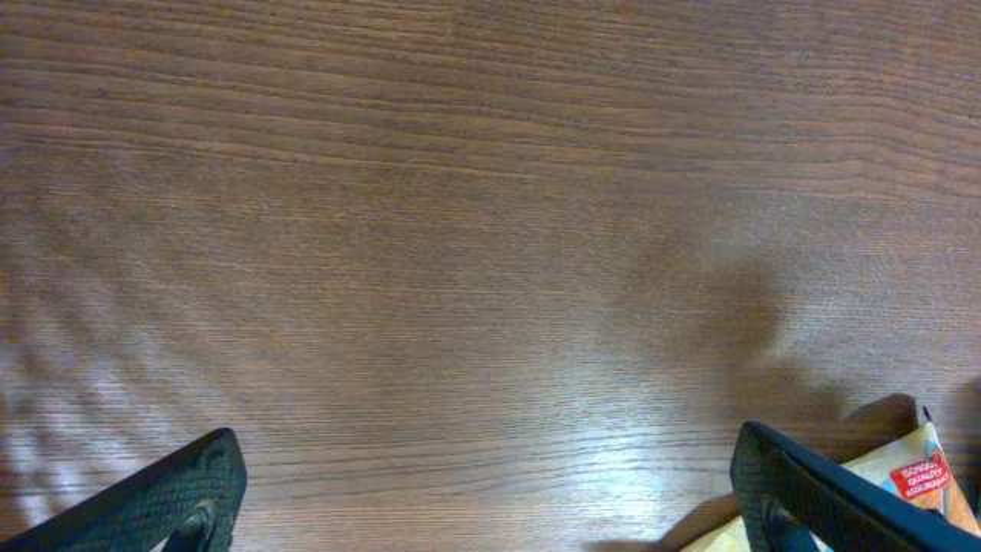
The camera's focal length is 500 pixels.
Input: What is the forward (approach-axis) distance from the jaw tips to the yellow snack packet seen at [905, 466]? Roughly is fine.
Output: The yellow snack packet seen at [905, 466] lies ahead of the gripper tips, along the gripper axis, by 13 cm.
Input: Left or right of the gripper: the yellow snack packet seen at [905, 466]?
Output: To reach the yellow snack packet seen at [905, 466], the hand has to go right.
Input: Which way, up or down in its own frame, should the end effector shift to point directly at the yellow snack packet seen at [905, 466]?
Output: To aim directly at the yellow snack packet seen at [905, 466], the end effector must shift, in its own frame, down.
